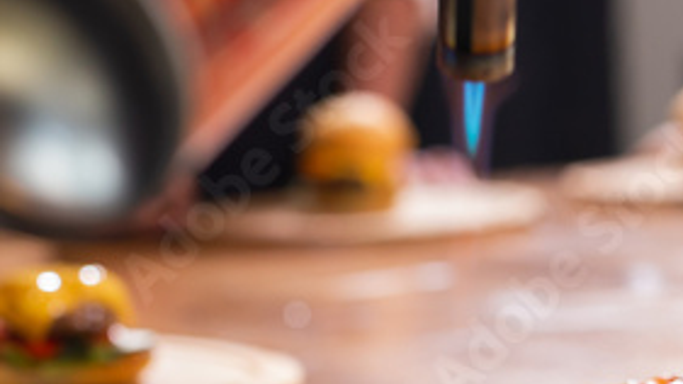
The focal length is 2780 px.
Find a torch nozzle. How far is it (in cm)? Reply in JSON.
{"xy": [480, 20], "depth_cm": 99.2}
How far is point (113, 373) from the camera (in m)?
1.480
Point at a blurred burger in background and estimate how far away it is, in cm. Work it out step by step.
Pixel: (353, 151)
Endpoints: (322, 207), (385, 98)
Apparent span = sqrt((385 - 322)^2 + (207 - 98)^2) = 126 px
Real span ≈ 11.4 cm
Distance from the camera = focal length * real span / apparent span = 2780 * 11.4 / 126 = 251.5 cm
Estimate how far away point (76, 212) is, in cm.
61.8
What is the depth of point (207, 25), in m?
0.593
